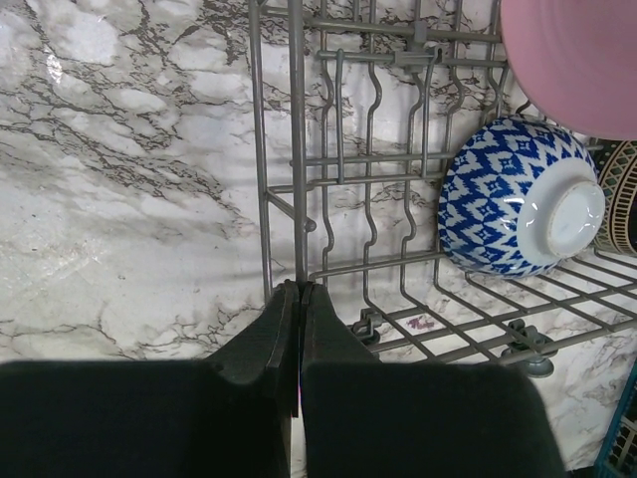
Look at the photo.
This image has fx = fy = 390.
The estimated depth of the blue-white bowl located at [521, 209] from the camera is 228 millimeters.
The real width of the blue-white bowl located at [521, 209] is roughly 97 millimeters.
